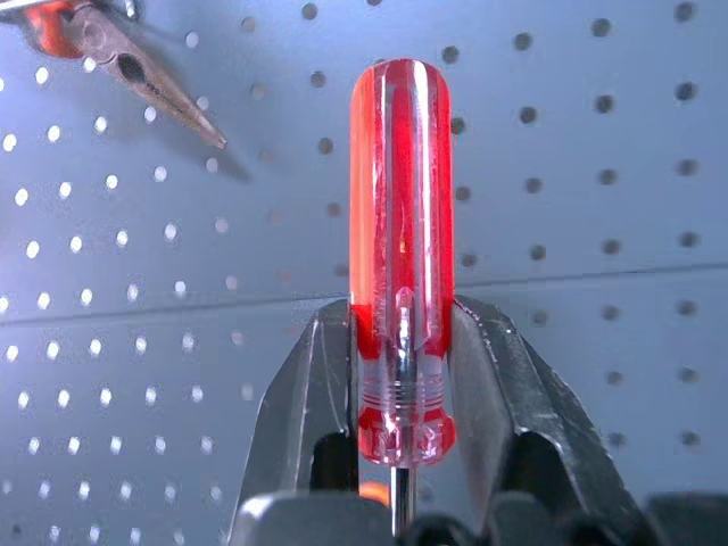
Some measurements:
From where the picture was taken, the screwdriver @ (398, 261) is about 9.8 cm away.
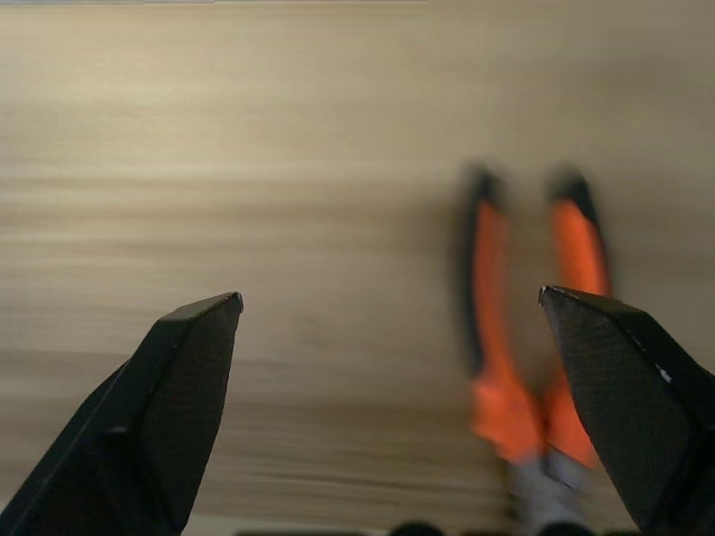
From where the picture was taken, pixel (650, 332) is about 7.3 cm away.
